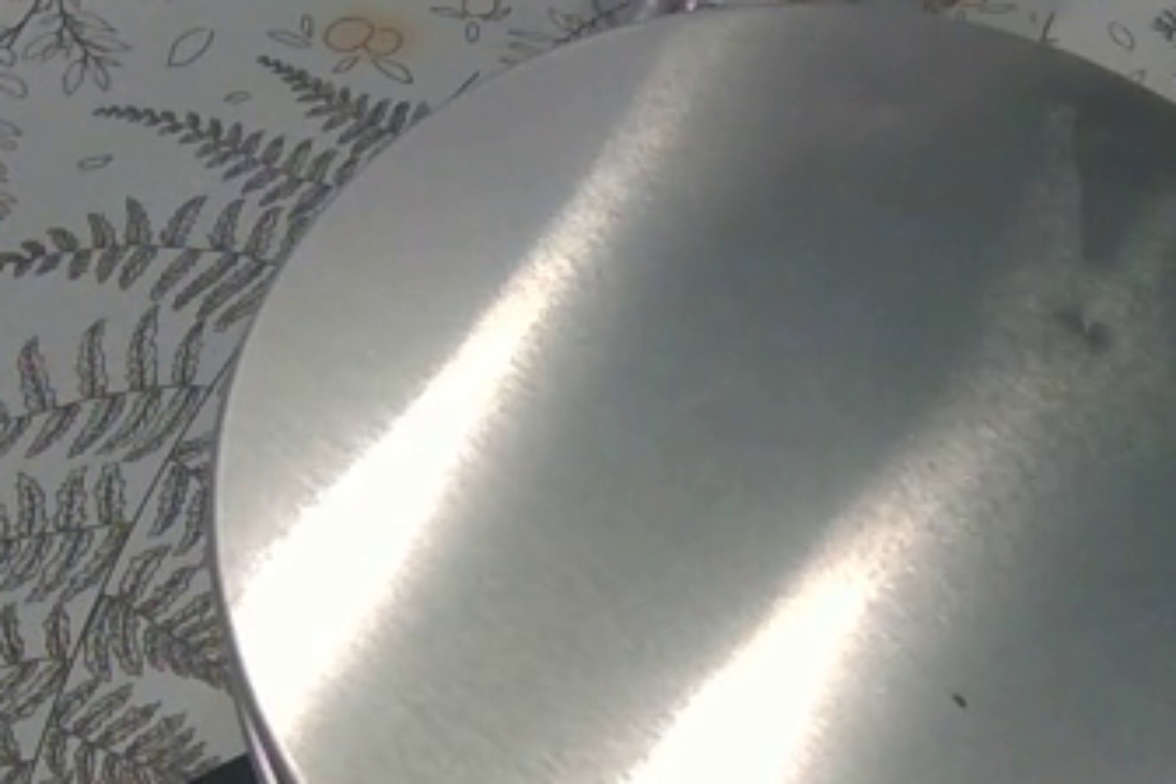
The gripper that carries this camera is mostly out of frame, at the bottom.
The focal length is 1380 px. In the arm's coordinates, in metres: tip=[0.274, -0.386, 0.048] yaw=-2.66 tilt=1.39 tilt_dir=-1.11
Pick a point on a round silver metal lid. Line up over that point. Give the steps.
Round silver metal lid: at (852, 540)
Spot straight below the gripper: (775, 752)
Error right in the picture ~ -0.001 m
Error up in the picture ~ -0.013 m, after correcting for the viewing angle (in raw pixels, the point is above the landing spot)
Picture right, in the arm's axes = (cos(yaw), sin(yaw)) = (cos(-2.66), sin(-2.66)) = (-0.886, -0.463)
Picture up, in the arm's axes = (-sin(yaw), cos(yaw)) = (0.463, -0.886)
Move = error right * picture right + error up * picture up = -0.001 * (-0.886, -0.463) + (-0.013) * (0.463, -0.886) = (-0.005, 0.012) m
Goal = tip + move = (0.274, -0.386) + (-0.005, 0.012) = (0.269, -0.374) m
Length of the move = sqrt((-0.005)**2 + 0.012**2) = 0.013 m
Lined up before the move (within 0.02 m)? 0.013 < 0.02, so yes
